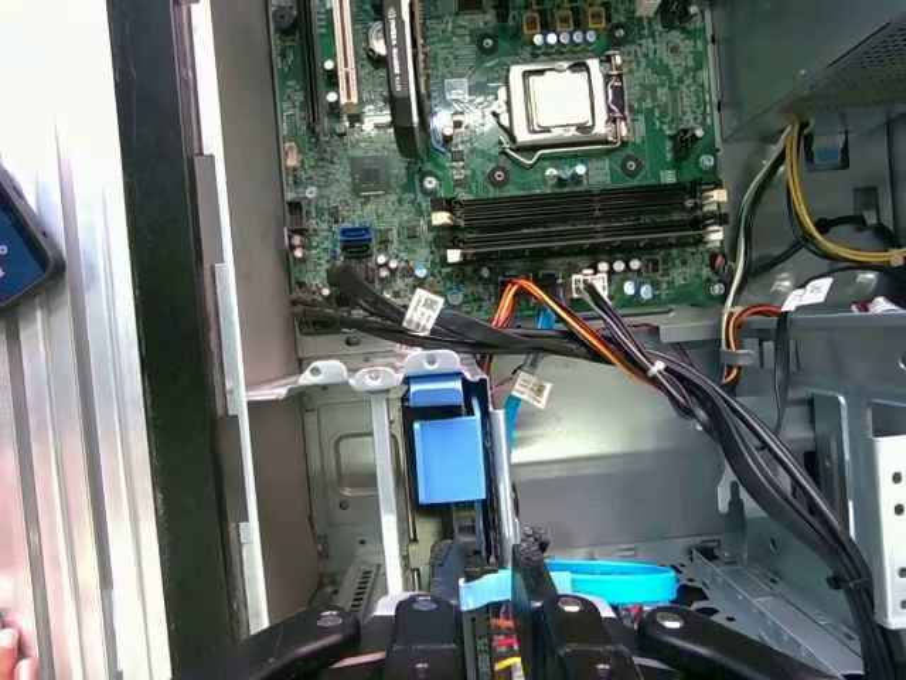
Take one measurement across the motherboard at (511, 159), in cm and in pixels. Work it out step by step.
Real size ≈ 24.6 cm
Endpoints: (283, 159), (717, 159)
Size in the image = 717 − 283 = 434 px
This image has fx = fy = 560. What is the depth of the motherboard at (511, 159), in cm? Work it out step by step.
Distance from the camera = focal length × real size / size in the image = 560 × 24.6 / 434 = 31.7 cm
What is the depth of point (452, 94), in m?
0.316
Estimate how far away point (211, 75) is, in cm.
16.4
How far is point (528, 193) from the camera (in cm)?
31.5
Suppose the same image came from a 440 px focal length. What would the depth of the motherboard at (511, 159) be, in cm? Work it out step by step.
Distance from the camera = focal length × real size / size in the image = 440 × 24.6 / 434 = 24.9 cm
